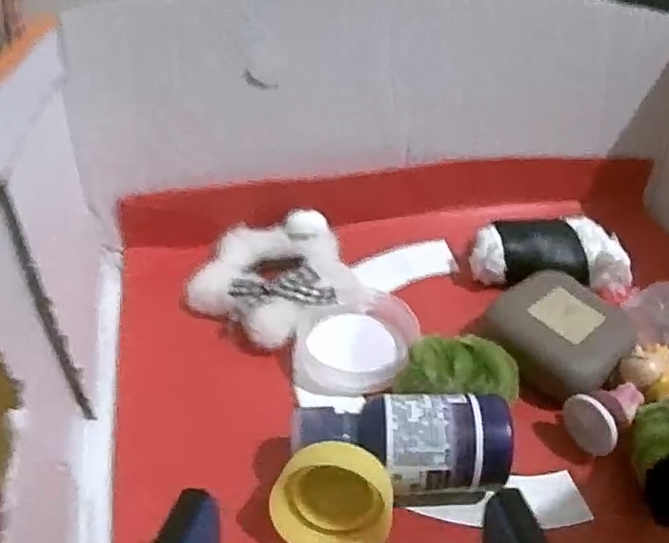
the purple bottle at x=416, y=445 / the surface at x=308, y=421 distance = 29 mm
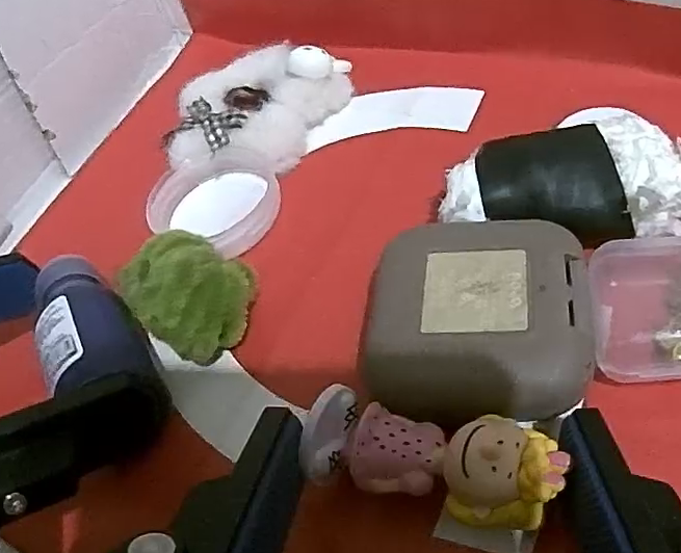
the bottle at x=82, y=326 / the small doll figurine at x=441, y=449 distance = 83 mm
